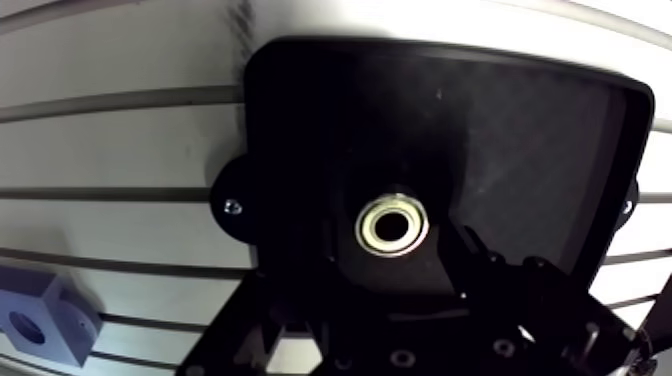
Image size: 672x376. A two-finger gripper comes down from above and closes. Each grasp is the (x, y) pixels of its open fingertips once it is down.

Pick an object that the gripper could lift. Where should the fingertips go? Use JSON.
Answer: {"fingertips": [[333, 228], [444, 199]]}

